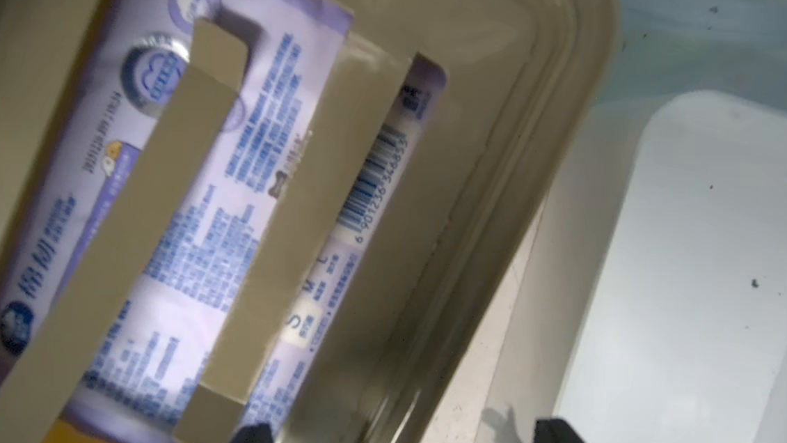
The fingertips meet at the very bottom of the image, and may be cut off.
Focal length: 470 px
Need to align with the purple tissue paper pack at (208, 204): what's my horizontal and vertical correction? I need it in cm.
left: 4.8, then up: 2.7
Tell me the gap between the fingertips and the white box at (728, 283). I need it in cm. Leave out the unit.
18.5
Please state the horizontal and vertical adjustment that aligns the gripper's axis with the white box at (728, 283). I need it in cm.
right: 14.7, then down: 4.5
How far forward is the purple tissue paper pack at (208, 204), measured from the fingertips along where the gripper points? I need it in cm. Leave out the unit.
4.2
